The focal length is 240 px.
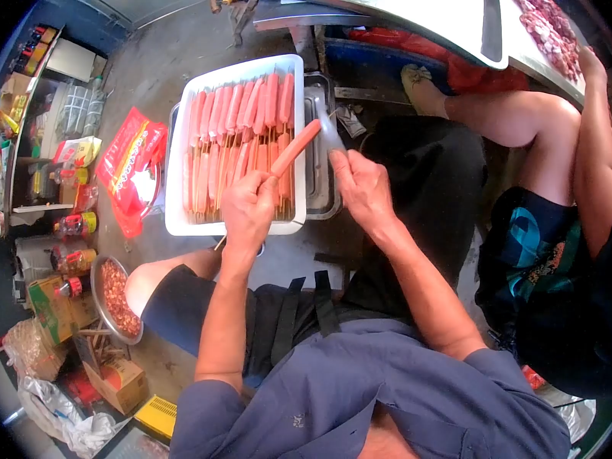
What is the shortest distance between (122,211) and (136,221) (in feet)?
0.233

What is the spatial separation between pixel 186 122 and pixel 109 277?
2.827ft

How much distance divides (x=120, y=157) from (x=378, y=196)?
776 millimetres

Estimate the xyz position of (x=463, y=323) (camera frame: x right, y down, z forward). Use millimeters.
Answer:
(234, 138, 271)

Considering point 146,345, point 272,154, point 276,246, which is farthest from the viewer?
point 146,345

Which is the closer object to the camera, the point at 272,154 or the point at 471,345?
the point at 471,345

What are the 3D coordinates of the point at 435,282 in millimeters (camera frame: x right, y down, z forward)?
(181, 73, 287)

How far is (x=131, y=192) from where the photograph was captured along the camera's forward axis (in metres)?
0.565

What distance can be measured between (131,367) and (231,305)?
1.280 metres

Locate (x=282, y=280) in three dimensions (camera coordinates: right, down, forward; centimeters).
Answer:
(-7.5, 16.3, 74.7)

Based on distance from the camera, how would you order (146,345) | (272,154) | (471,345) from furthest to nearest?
1. (146,345)
2. (272,154)
3. (471,345)

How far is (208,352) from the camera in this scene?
294 mm

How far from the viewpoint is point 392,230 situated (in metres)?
0.290

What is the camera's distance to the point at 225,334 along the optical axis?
0.986 feet

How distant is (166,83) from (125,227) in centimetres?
67.7

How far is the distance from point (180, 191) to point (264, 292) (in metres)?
0.270

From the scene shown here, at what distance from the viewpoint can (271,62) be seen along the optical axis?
408 millimetres

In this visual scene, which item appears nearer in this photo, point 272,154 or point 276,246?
point 272,154

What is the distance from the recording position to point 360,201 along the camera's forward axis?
0.972ft

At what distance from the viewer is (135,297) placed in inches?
12.42

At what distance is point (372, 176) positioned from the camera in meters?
0.289

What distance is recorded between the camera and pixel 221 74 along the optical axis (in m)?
0.417

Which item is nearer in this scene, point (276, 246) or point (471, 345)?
point (471, 345)
